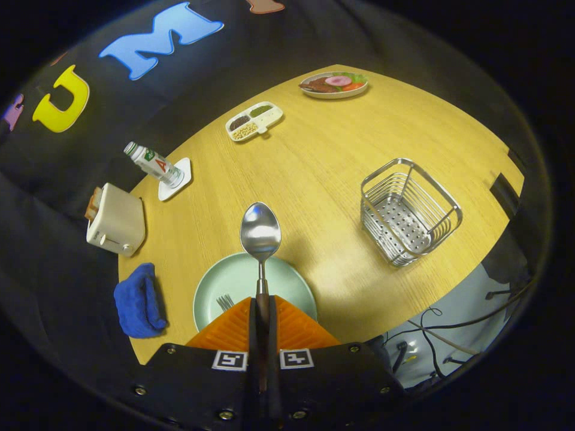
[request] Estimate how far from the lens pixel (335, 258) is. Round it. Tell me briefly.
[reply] Pixel (335, 258) is at a depth of 24 centimetres.
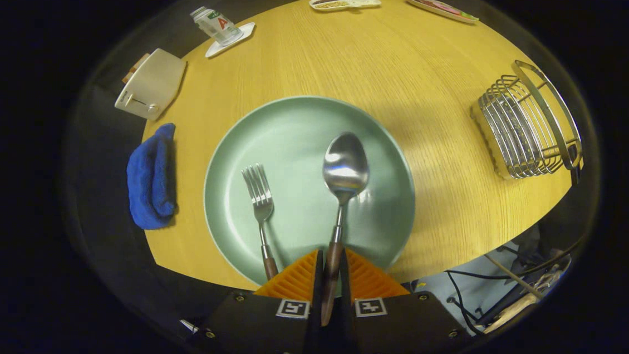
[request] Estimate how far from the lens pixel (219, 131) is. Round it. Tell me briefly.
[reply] Pixel (219, 131) is at a depth of 21 centimetres.
